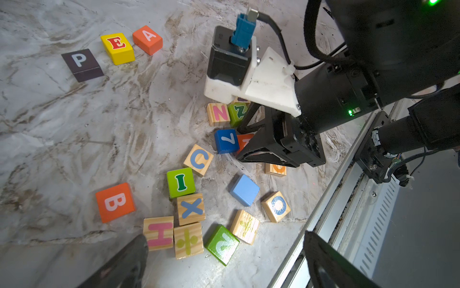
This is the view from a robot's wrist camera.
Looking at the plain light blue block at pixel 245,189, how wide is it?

3.3 cm

